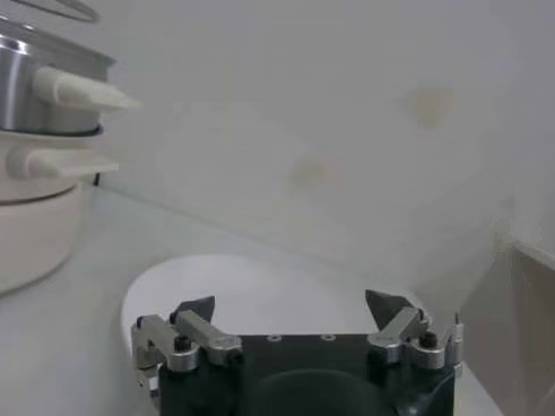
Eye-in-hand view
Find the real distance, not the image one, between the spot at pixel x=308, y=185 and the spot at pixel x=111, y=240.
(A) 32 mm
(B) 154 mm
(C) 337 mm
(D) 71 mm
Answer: C
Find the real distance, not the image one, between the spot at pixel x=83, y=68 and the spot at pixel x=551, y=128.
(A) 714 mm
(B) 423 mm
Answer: A
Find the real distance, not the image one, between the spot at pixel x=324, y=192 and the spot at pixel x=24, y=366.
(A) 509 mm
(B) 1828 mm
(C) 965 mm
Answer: A
